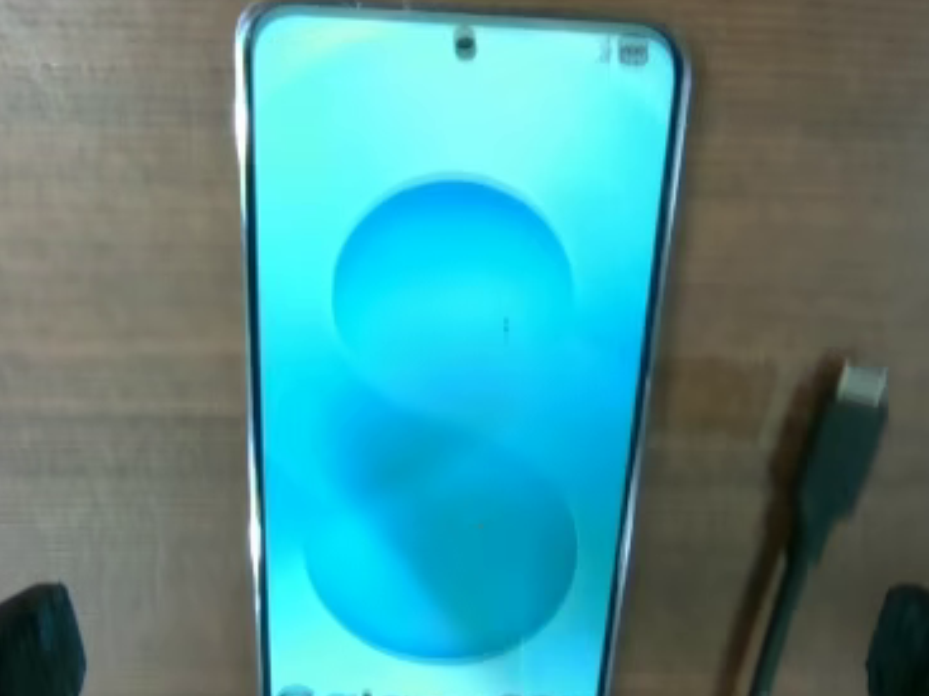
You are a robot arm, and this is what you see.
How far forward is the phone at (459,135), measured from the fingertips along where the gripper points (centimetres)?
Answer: Projected onto the approach axis, the distance from the fingertips to the phone at (459,135) comes to 6.1 centimetres.
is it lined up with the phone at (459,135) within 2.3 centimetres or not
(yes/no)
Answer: no
